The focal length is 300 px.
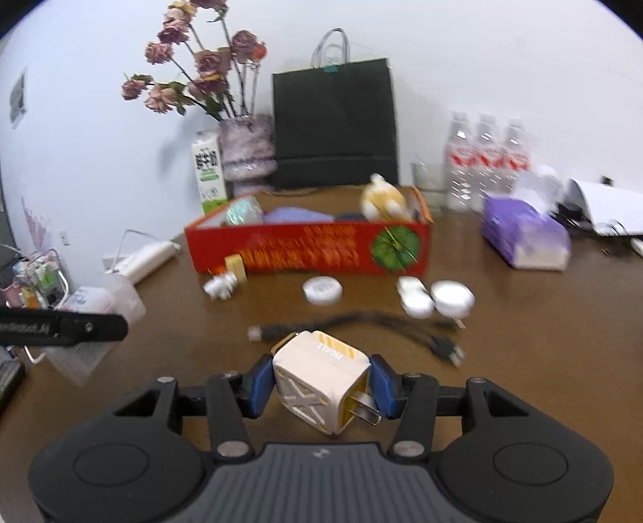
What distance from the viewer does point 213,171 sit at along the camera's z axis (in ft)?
2.09

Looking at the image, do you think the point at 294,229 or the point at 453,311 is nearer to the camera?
the point at 453,311

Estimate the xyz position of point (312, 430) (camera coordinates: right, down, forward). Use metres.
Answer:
(-0.007, 0.092, 0.179)

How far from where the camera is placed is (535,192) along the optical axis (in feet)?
1.12

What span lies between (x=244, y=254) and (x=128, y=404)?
322 mm

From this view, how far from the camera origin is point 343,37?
1.598ft

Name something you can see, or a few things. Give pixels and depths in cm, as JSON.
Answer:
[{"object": "table", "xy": [523, 342], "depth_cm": 22.4}]

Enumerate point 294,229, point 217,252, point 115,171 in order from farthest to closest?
point 115,171
point 217,252
point 294,229

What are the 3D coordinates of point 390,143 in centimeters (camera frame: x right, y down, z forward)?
(12.4, -26.9, 49.6)

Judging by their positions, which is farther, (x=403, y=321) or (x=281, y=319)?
(x=281, y=319)

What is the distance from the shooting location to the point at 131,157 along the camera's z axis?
784mm

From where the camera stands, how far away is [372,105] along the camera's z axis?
1.547ft

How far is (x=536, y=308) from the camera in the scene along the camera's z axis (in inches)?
10.36

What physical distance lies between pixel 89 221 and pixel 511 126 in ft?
4.97

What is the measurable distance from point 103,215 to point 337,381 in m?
1.27

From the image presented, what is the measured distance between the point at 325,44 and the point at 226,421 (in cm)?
72.8

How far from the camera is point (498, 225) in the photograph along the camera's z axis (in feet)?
1.21

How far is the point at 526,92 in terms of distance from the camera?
43.2 cm
